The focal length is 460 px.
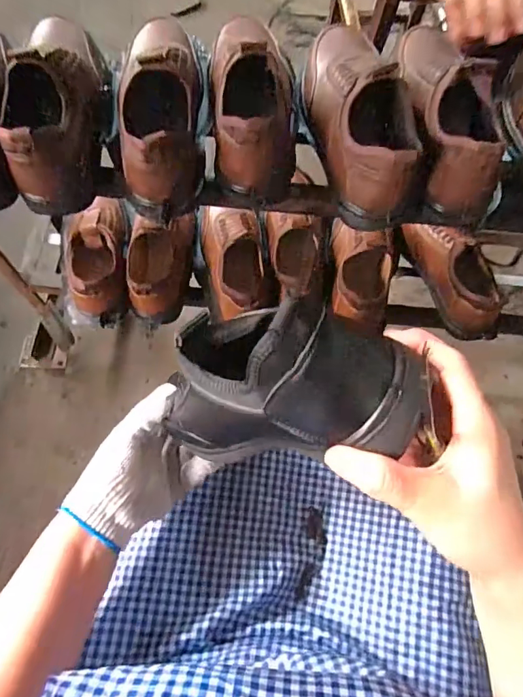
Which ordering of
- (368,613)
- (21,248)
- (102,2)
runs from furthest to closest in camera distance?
(102,2) → (21,248) → (368,613)

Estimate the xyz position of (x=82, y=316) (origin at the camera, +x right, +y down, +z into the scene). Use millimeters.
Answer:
(-285, -50, 737)

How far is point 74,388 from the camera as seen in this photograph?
3.400ft

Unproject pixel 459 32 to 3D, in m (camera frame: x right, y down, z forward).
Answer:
(0.232, -0.371, 0.546)

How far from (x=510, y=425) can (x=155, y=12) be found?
5.697 feet

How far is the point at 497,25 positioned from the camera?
52.5cm

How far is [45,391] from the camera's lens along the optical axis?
103.2 cm

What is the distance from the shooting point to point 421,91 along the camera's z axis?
50.6 cm

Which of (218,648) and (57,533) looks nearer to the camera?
(57,533)

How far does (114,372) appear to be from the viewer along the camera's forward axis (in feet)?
3.442

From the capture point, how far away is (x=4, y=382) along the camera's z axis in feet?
3.415

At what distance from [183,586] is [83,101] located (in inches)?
20.45

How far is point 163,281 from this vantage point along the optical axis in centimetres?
74.7

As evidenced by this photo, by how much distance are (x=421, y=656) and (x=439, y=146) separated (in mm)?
496

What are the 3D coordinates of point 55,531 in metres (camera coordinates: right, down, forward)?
(-0.172, 0.153, 0.388)

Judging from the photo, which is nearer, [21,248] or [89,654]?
[89,654]

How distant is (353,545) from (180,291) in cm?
48.0

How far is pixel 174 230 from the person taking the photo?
74.1 cm

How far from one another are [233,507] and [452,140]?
1.446 feet

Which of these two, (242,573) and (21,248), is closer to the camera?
(242,573)

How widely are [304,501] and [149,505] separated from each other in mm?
175

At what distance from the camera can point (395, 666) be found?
0.433m

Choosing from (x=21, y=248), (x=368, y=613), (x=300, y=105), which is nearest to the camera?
(x=368, y=613)
